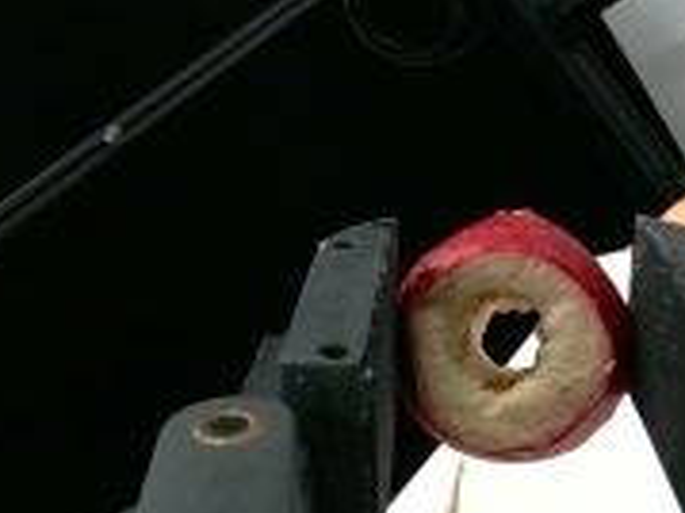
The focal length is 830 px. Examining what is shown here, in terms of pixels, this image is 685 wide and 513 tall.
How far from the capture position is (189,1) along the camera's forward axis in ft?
4.122

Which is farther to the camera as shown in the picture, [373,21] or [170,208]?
[373,21]

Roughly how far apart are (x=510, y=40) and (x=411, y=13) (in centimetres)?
17.7

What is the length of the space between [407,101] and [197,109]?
1.140ft

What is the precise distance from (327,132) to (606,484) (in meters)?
1.013

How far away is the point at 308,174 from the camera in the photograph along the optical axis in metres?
1.309

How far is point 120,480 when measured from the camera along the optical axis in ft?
3.885

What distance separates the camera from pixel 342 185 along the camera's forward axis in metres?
1.328

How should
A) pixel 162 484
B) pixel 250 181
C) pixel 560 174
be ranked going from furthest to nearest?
pixel 560 174, pixel 250 181, pixel 162 484

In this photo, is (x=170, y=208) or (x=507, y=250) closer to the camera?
(x=507, y=250)

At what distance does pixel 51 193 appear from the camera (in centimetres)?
114.4

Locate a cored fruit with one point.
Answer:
(514, 334)

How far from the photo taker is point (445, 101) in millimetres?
1404

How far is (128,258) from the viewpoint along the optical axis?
120.3 cm

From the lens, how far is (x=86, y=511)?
3.827ft

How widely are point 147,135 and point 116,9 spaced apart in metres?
0.186

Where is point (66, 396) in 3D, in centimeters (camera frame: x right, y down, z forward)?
(-36.2, 18.5, 116.8)

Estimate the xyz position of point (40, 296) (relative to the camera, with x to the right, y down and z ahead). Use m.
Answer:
(-0.394, 0.052, 1.159)
